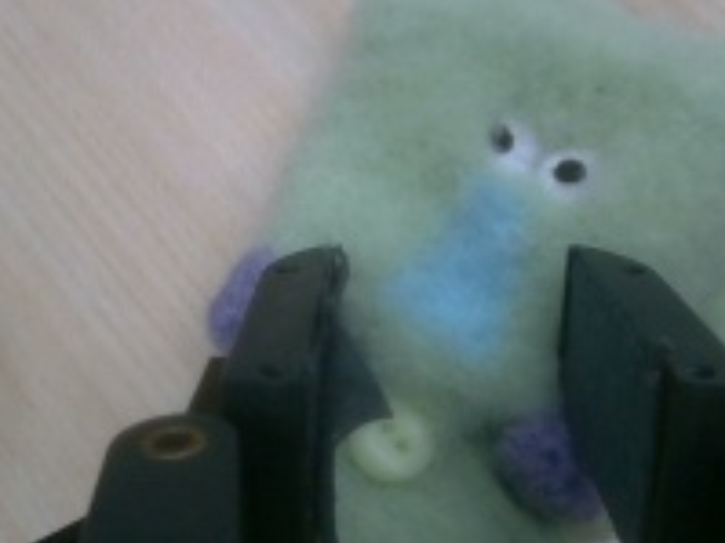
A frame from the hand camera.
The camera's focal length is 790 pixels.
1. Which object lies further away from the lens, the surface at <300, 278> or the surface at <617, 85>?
the surface at <617, 85>
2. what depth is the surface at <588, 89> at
approximately 12.7 cm
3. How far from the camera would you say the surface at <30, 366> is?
approximately 12.8 cm
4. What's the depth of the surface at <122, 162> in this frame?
approximately 14.2 cm
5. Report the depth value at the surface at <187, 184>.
approximately 14.1 cm
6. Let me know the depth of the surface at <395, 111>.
approximately 12.8 cm
